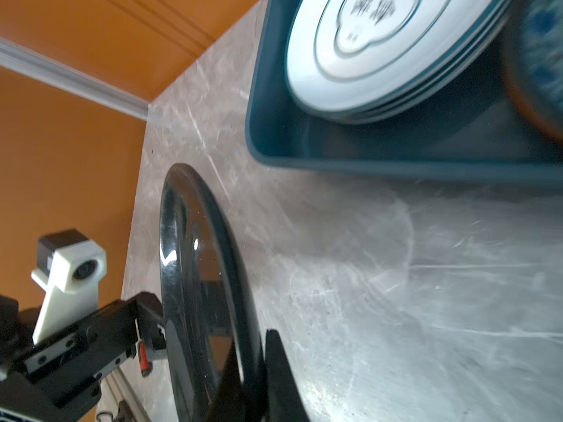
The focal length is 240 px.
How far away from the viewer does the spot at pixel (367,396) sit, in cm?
21.2 cm
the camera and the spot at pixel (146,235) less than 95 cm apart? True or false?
True
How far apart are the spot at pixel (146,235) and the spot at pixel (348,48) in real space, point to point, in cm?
58.3 cm
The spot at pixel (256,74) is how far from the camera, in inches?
9.7 in
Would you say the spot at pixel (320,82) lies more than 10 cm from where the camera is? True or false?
True
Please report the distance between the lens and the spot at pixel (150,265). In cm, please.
54.7 cm
